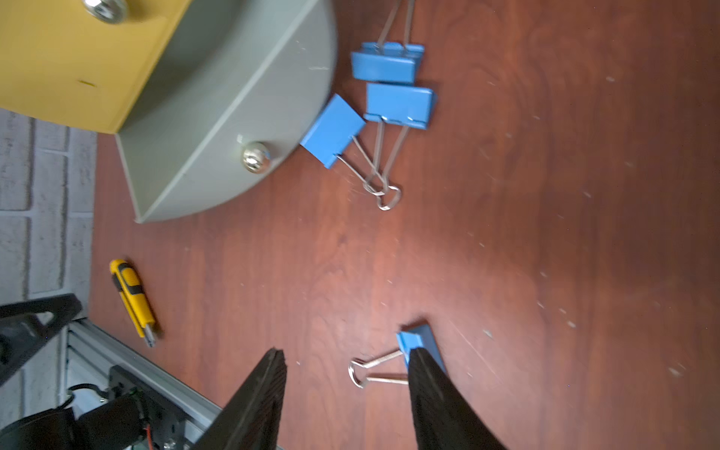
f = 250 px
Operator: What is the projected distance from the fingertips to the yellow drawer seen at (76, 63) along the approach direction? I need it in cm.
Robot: 13.8 centimeters
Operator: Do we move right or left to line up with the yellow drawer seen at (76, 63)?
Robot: left
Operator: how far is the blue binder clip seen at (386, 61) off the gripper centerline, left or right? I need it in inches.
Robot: 1.0 inches right
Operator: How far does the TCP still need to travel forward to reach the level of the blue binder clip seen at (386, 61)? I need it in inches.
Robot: 6.3 inches
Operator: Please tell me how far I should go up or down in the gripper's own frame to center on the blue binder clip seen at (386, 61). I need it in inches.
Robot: 4.1 inches up
